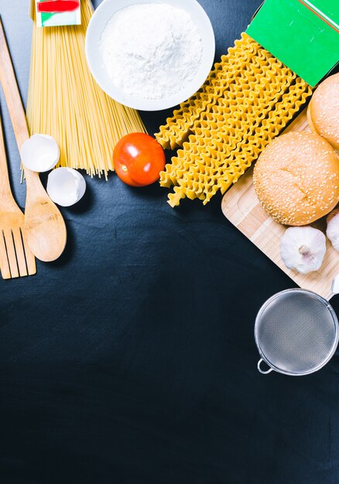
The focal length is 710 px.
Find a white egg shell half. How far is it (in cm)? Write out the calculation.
Pixel: (66, 186)
Opposite edges: (50, 172), (80, 199)
Span in the image = sqrt((80 - 50)^2 + (199 - 172)^2) = 40 px
Actual span: about 4.6 cm
Distance = focal length * actual span / span in the image = 710 * 4.6 / 40 = 81.6 cm
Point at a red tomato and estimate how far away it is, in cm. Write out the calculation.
Pixel: (138, 159)
Opposite edges: (128, 134), (148, 184)
Span in the image = sqrt((148 - 128)^2 + (184 - 134)^2) = 54 px
Actual span: about 6.0 cm
Distance = focal length * actual span / span in the image = 710 * 6.0 / 54 = 78.9 cm
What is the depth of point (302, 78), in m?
0.771
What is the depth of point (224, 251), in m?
0.839
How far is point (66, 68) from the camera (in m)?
0.824
